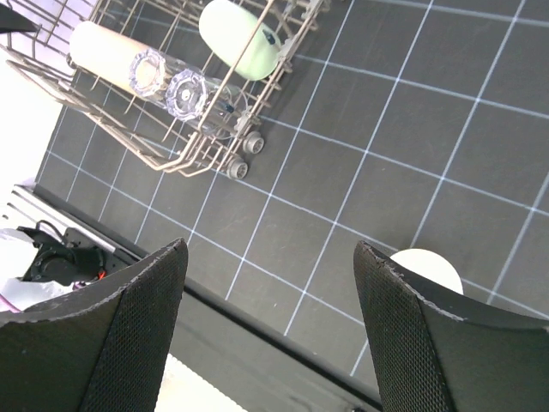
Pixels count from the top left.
Which one is less deep in the scene, point (94, 390) or point (364, 25)? Answer in a sentence. Answer: Point (94, 390) is the nearer one.
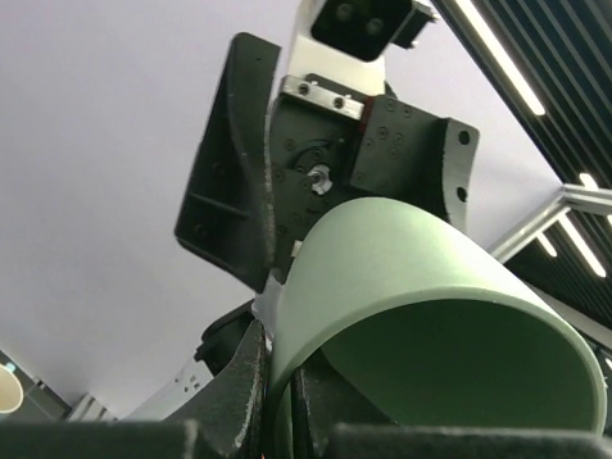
Which one is less deep in the scene, point (264, 405) or point (557, 159)? Answer in a sentence. Answer: Point (264, 405) is the nearer one.
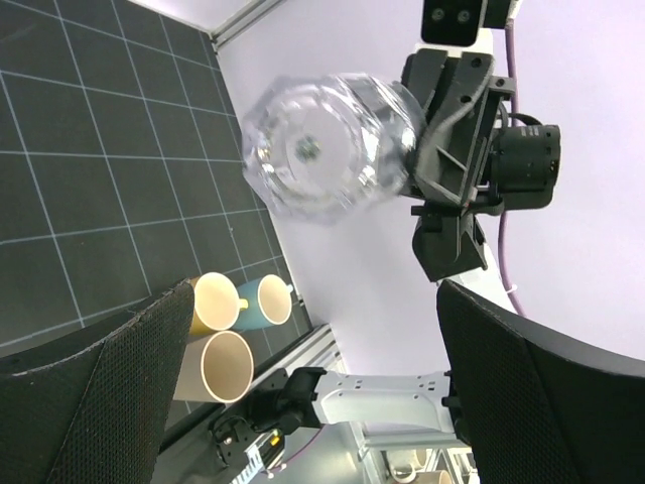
Which one is less deep in the scene, point (537, 408) or point (26, 137)? Answer in a sentence. Answer: Point (537, 408) is the nearer one.
